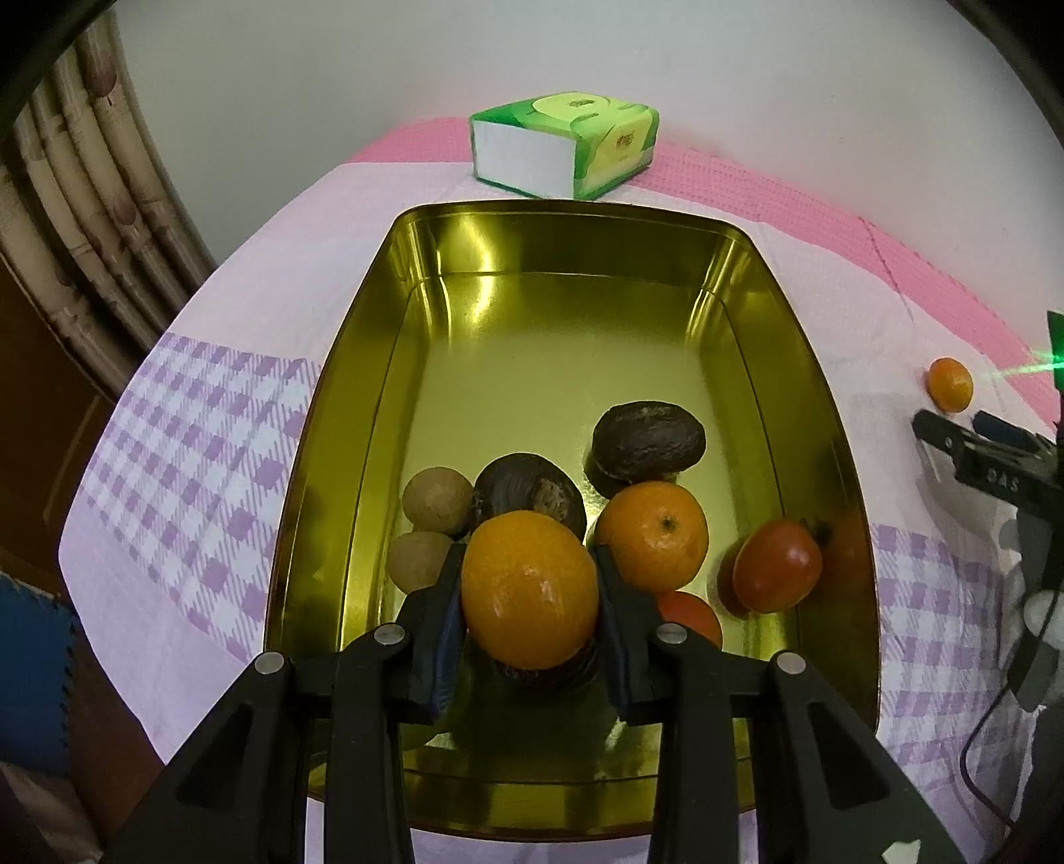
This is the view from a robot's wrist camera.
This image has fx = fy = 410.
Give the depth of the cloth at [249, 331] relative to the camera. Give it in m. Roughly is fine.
I'd say 0.20 m.
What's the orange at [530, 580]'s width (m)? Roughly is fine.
0.03 m or so.
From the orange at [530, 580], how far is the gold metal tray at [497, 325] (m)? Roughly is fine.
Looks like 0.14 m.
